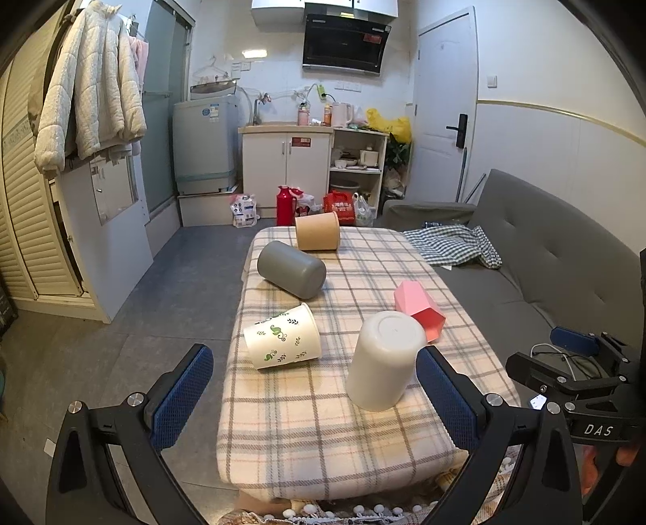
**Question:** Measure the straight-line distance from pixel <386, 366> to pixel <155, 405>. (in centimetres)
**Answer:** approximately 19.1cm

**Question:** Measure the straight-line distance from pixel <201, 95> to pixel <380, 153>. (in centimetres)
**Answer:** approximately 171.0cm

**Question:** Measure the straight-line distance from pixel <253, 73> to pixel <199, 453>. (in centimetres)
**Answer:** approximately 264.0cm

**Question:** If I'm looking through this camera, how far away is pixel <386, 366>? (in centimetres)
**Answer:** approximately 20.6cm

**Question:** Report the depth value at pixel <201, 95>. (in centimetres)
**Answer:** approximately 161.1cm

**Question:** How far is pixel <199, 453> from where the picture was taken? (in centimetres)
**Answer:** approximately 55.4cm

